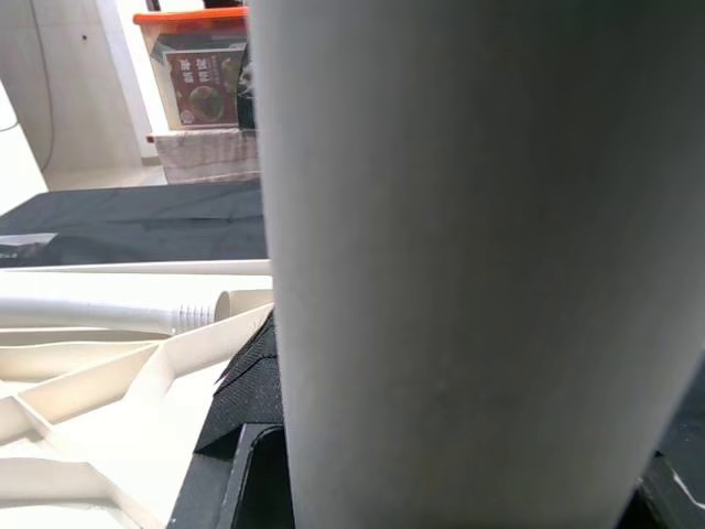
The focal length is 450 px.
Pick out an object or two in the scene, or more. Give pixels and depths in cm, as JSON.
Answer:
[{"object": "leg", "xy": [463, 277], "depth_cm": 4.3}]

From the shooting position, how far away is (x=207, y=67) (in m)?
1.091

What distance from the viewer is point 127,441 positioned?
0.879ft

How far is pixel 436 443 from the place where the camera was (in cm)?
5.2

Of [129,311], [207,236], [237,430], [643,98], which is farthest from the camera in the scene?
[207,236]

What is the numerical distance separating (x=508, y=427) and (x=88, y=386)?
1.035ft

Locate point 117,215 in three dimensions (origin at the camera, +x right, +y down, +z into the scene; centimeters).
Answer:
(-33.1, -6.1, 62.8)

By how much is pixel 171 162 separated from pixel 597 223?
1276mm

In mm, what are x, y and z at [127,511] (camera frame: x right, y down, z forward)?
(-114, 129, 226)

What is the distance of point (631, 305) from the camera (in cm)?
4.3

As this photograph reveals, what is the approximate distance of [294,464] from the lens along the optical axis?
0.061 m

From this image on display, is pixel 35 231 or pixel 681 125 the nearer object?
pixel 681 125

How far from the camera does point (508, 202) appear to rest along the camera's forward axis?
0.039 metres

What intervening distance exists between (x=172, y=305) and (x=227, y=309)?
42 mm

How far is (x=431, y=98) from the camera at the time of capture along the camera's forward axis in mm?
37

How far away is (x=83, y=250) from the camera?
52.4 cm

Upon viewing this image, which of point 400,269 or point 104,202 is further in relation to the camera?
point 104,202

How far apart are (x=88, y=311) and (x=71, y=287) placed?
42 mm
